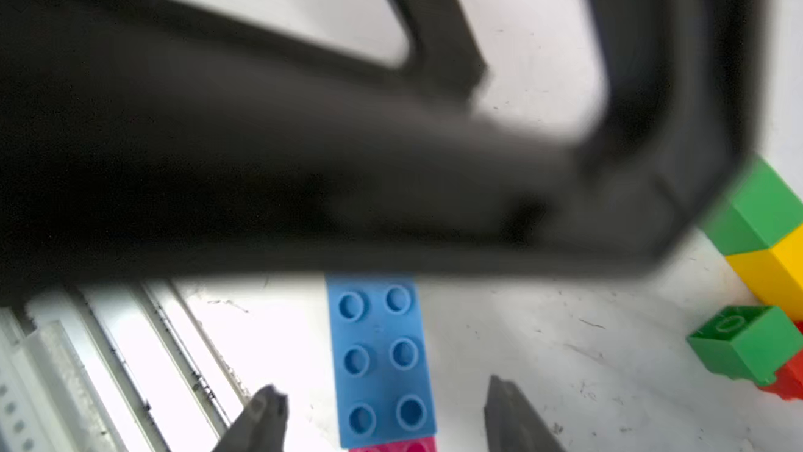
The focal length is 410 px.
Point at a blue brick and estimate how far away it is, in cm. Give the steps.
Pixel: (375, 314)
Edge pixels: (333, 363), (425, 354)
Size in the image = √((425 - 333)² + (363 - 354)²) = 92 px
Actual size ≈ 2.9 cm
Distance = focal length · actual size / size in the image = 410 · 2.9 / 92 = 12.9 cm
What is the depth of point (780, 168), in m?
0.255
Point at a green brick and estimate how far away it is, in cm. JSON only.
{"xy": [749, 340], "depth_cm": 19.7}
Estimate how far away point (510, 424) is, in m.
0.079
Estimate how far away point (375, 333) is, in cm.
13.4
